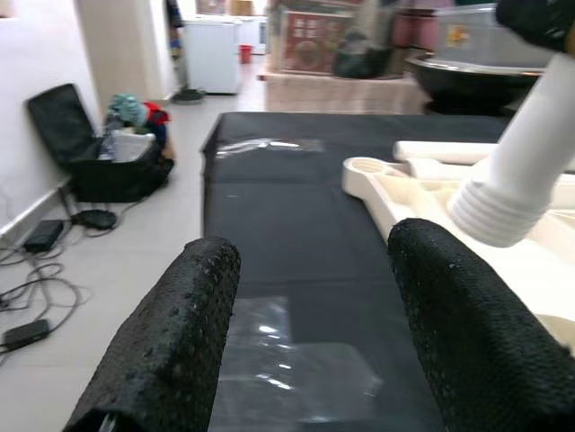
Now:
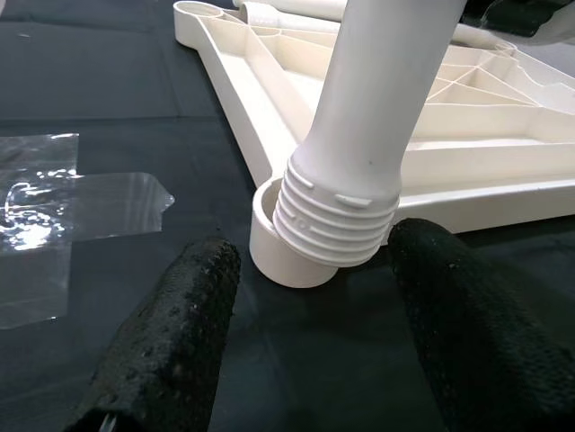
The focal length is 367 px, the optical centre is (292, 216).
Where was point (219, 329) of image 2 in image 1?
on the gripper
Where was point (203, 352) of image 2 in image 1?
on the gripper
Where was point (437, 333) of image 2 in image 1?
on the gripper
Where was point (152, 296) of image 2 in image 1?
on the gripper
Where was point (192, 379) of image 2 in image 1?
on the gripper
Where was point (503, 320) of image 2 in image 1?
on the gripper
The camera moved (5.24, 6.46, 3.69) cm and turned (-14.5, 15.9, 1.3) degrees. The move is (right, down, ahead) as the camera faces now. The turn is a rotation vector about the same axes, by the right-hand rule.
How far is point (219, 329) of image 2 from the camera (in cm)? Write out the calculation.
Match in image 1: it moves with the camera, so can't triangulate
Depth by eye ≈ 7.5 cm
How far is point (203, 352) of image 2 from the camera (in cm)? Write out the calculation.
Match in image 1: it moves with the camera, so can't triangulate
Depth by eye ≈ 6.5 cm
